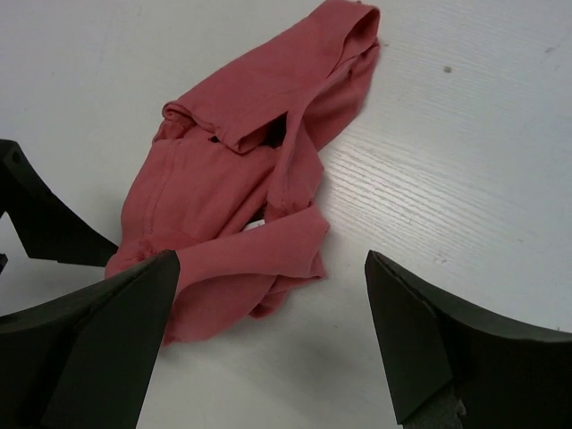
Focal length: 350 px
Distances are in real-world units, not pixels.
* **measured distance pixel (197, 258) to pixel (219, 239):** 2 cm
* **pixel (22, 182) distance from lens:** 23 cm
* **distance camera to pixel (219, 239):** 22 cm
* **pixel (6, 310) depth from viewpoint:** 38 cm
